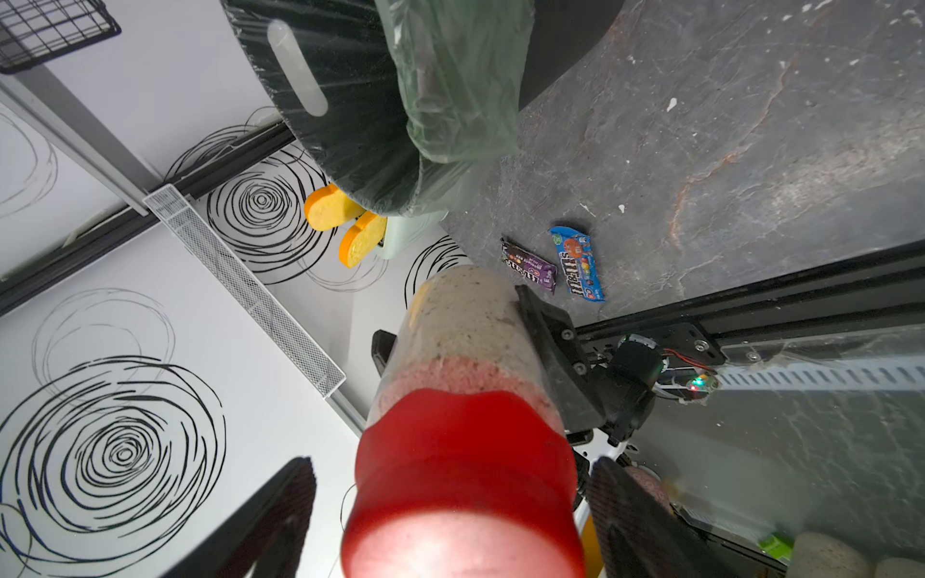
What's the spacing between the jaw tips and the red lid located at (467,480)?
Close to 2.5 cm.

